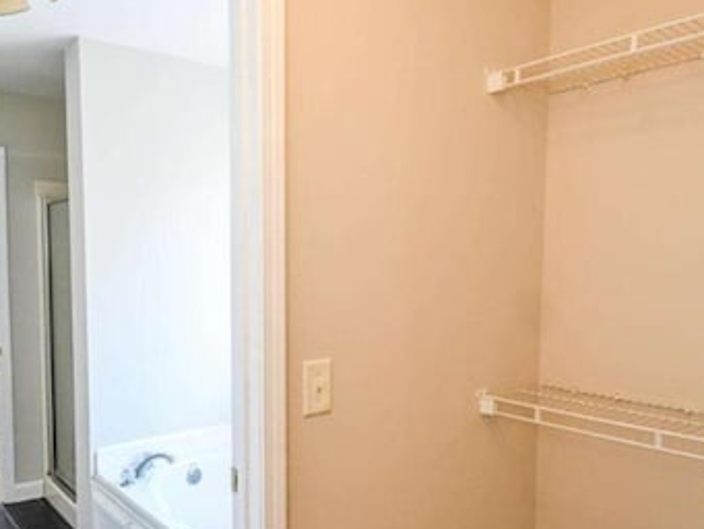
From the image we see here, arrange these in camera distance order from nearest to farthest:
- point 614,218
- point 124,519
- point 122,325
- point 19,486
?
point 614,218
point 124,519
point 122,325
point 19,486

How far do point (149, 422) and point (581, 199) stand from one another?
2239 millimetres

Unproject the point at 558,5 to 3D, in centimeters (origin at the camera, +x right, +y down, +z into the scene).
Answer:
(65, -82, 193)

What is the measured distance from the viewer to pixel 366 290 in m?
1.45

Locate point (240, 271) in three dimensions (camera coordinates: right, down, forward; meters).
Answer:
(-0.26, 0.02, 1.28)

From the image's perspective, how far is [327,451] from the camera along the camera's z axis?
1.38 m

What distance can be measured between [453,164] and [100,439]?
214 centimetres

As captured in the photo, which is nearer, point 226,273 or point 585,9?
point 585,9

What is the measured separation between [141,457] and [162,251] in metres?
1.04

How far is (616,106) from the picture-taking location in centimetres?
180

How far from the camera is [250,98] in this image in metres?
1.24

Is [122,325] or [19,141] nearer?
[122,325]

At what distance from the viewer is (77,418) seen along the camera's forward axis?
9.20 ft

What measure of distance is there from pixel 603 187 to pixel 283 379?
3.84 ft

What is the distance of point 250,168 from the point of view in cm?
125

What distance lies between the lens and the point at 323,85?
1352 millimetres

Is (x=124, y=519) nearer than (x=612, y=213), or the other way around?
(x=612, y=213)

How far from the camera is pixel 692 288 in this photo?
5.43 feet

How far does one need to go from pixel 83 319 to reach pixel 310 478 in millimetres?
1803

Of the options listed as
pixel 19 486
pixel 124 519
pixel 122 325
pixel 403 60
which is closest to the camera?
pixel 403 60

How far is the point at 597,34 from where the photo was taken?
1839 mm

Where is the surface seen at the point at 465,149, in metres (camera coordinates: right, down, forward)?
(0.31, -0.32, 1.69)

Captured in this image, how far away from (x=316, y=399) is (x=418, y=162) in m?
0.68
